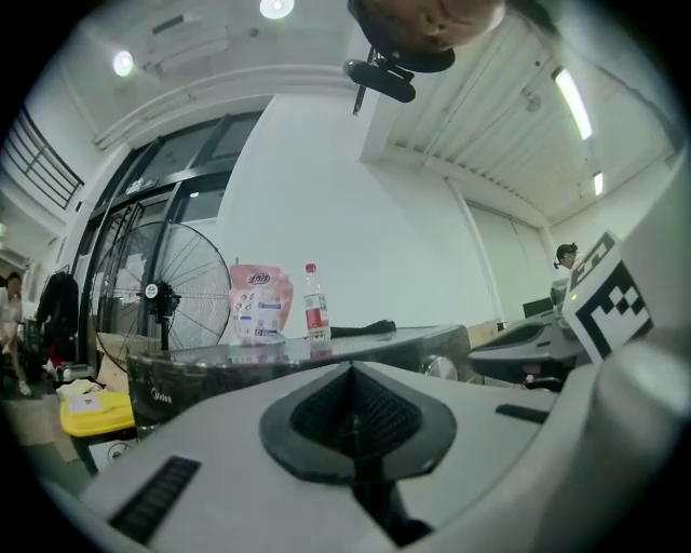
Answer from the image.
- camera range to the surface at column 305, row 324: 0.91 metres
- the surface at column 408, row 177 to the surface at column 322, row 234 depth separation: 0.39 metres
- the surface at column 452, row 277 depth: 1.22 metres
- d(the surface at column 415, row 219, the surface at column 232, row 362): 1.48 metres
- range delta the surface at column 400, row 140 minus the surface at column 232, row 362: 1.24 metres
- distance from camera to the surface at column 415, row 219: 1.31 metres
